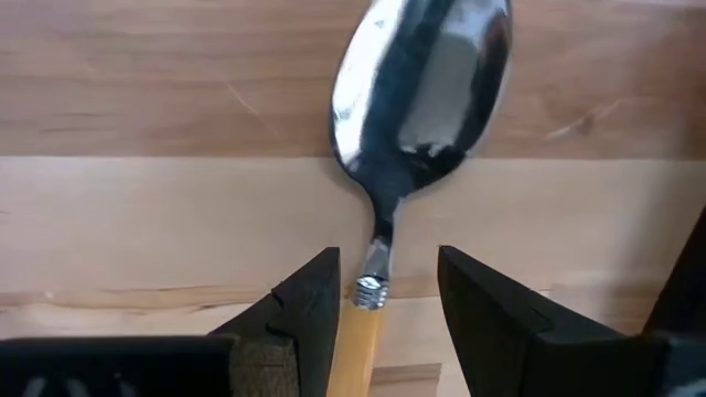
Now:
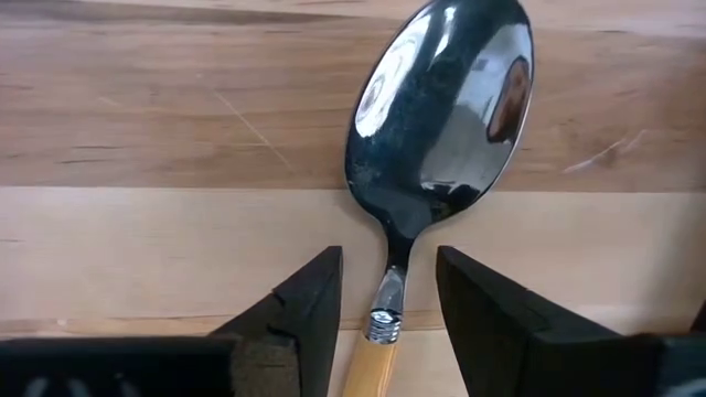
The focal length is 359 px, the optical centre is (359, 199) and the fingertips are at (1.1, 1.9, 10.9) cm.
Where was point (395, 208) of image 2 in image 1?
[380, 175]
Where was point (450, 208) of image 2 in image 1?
[434, 174]
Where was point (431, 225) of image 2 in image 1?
[416, 192]
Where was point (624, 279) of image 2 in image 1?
[601, 245]
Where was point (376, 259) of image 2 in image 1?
[362, 227]
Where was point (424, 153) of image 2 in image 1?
[405, 117]
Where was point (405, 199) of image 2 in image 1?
[389, 164]
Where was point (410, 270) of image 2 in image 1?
[396, 238]
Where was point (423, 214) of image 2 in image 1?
[406, 179]
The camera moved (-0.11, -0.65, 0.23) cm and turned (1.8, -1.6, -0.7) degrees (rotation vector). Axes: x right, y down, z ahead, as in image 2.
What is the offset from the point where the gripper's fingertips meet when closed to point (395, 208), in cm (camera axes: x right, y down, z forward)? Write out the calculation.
In image 1: (380, 175)
Lens distortion: small
Corrected for the turn = (380, 175) rotated by (-1.8, 1.6, 0.7) degrees = (390, 187)
Disparity in y = 187 - 208 = -21 px
Pixels from centre = 187 - 199 = -12 px
Depth = (focal length * move down - pixels from centre * move ahead) / disparity = (359 * (-0.65) - (-12) * 0.23) / (-21) = (-233.35 - (-2.76)) / (-21) = -230.59 / (-21) = 11.0 cm
Right of the camera = (x - centre x) * depth / focal length = (395 - 359) * 11.0 / 359 = 1.1 cm
Down from the camera = (y - centre y) * depth / focal length = (208 - 199) * 11.0 / 359 = 0.3 cm
From the fingertips = (right, down, depth) - fingertips = (1.1, 0.3, 11.0) - (1.1, 1.9, 10.9) = (0.0, -1.6, 0.1) cm
If I closed now, would that point be between the fingertips? maybe
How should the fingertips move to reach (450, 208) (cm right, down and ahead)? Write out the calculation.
In image 1: (434, 174)
Lens distortion: small
Corrected for the turn = (434, 174) rotated by (-1.8, 1.6, 0.7) degrees = (445, 186)
Disparity in y = 186 - 208 = -22 px
Pixels from centre = 186 - 199 = -13 px
Depth = (focal length * move down - pixels from centre * move ahead) / disparity = (359 * (-0.65) - (-13) * 0.23) / (-22) = (-233.35 - (-2.99)) / (-22) = -230.36 / (-22) = 10.5 cm
Right of the camera = (x - centre x) * depth / focal length = (450 - 359) * 10.5 / 359 = 2.7 cm
Down from the camera = (y - centre y) * depth / focal length = (208 - 199) * 10.5 / 359 = 0.3 cm
From the fingertips = (right, down, depth) - fingertips = (2.7, 0.3, 10.5) - (1.1, 1.9, 10.9) = (1.6, -1.6, -0.4) cm
If I closed now, would that point be between the fingertips? maybe
